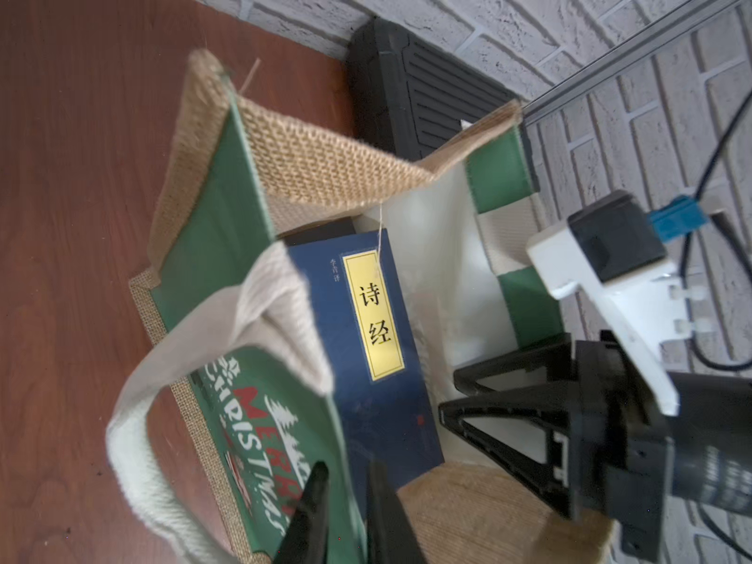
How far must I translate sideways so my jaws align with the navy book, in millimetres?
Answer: Right 23 mm.
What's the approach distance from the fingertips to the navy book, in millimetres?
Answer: 127 mm.
